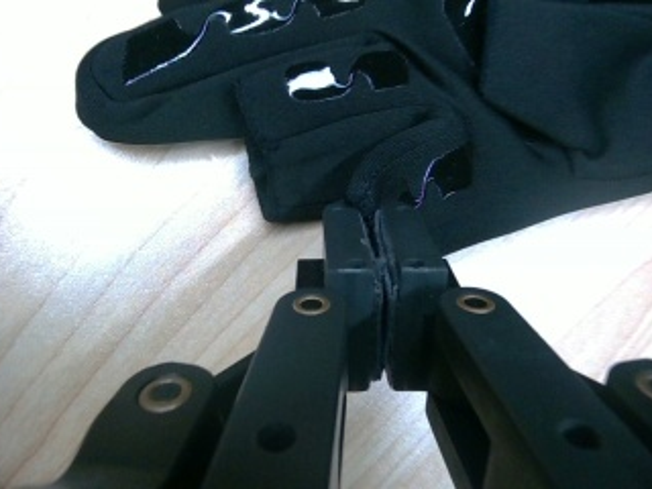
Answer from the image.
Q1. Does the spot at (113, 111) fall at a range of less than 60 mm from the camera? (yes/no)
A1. No

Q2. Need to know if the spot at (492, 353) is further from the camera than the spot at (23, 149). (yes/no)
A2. No

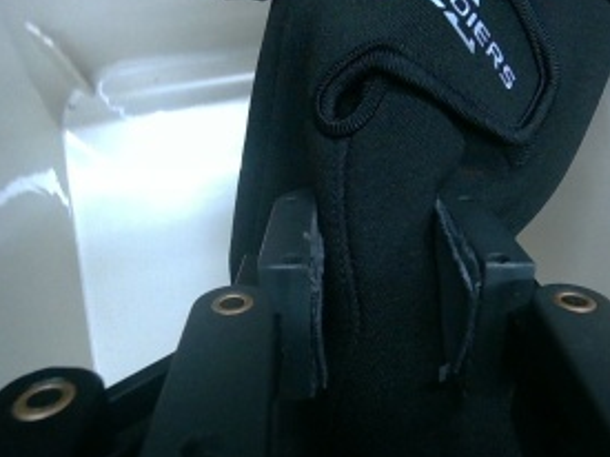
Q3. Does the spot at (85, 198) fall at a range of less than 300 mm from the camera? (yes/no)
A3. Yes

